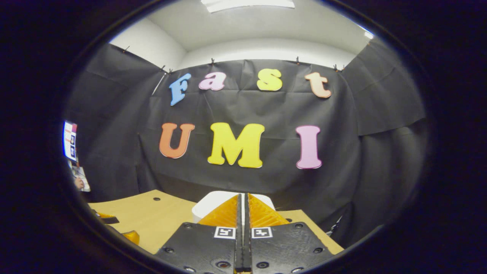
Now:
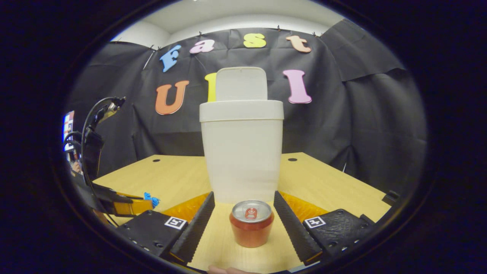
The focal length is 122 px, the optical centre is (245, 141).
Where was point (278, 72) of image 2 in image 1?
[291, 128]
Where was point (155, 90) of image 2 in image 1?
[160, 125]
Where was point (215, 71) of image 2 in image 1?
[222, 120]
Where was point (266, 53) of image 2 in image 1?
[280, 100]
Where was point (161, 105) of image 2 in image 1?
[165, 145]
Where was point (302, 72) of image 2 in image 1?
[317, 129]
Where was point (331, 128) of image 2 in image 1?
[336, 189]
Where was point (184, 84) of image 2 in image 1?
[189, 128]
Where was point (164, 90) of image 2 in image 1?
[170, 129]
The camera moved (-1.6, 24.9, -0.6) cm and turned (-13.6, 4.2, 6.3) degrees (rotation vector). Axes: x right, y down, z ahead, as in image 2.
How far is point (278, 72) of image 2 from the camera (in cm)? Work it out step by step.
Same point in image 1: (291, 128)
Lens distortion: too large to triangulate
Depth ~ 68.6 cm
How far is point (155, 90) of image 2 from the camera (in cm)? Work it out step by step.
Same point in image 1: (160, 125)
Lens distortion: too large to triangulate
Depth ~ 73.1 cm
